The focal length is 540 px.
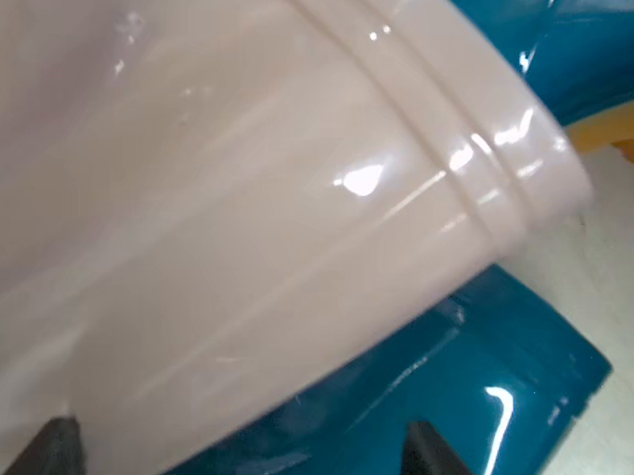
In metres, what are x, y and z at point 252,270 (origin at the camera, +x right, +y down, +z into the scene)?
(-0.013, 0.005, 0.106)

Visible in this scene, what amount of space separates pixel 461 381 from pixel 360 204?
8.2 centimetres

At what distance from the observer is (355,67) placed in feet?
0.32

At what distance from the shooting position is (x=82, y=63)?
100 millimetres

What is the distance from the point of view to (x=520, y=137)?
101mm

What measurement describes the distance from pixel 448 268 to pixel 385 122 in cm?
2.7

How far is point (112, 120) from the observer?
0.338ft

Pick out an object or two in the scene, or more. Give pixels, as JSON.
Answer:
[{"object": "fallen beige boot", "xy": [39, 133]}]

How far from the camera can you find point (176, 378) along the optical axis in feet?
0.36

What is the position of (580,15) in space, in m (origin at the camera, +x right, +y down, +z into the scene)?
(0.057, -0.046, 0.122)

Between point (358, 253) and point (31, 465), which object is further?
point (358, 253)

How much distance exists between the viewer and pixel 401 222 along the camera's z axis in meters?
0.10

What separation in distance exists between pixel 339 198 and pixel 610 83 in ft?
0.24

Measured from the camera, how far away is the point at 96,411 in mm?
111

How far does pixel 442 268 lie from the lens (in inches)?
4.10

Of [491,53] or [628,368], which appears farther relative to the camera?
[628,368]

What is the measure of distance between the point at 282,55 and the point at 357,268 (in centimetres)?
4.0

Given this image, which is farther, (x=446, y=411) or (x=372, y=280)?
(x=446, y=411)
